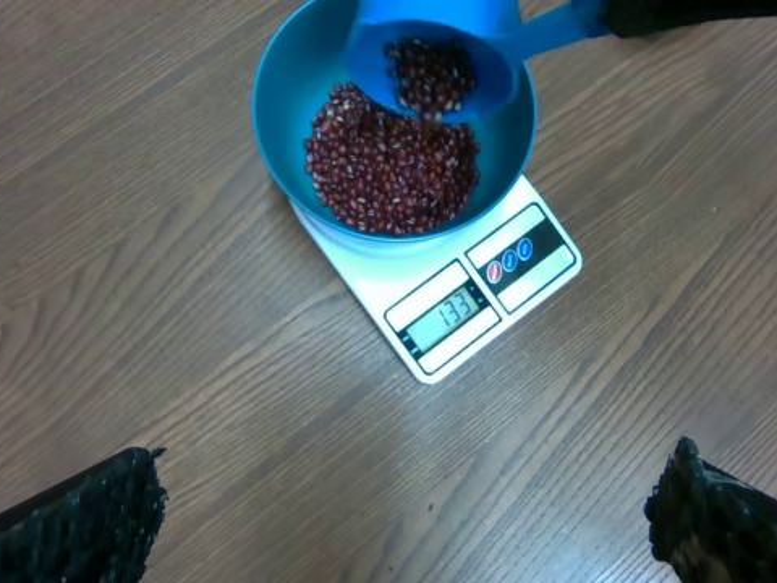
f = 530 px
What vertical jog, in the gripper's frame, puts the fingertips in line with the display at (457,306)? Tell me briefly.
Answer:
Shift 0.102 meters down.
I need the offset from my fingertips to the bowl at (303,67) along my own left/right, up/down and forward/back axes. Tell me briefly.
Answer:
Roughly 0.074 meters left, 0.054 meters up and 0.297 meters forward.
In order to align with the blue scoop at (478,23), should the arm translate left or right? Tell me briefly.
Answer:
Going by the photo, right.
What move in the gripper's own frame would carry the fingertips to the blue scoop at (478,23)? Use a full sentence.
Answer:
It's 0.026 meters right, 0.077 meters up and 0.184 meters forward in the gripper's frame.
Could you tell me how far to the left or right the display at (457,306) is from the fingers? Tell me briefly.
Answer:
About 0.028 meters right.
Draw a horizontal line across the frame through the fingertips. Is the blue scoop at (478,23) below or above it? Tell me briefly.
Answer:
In the frame, the blue scoop at (478,23) is above the fingertips.
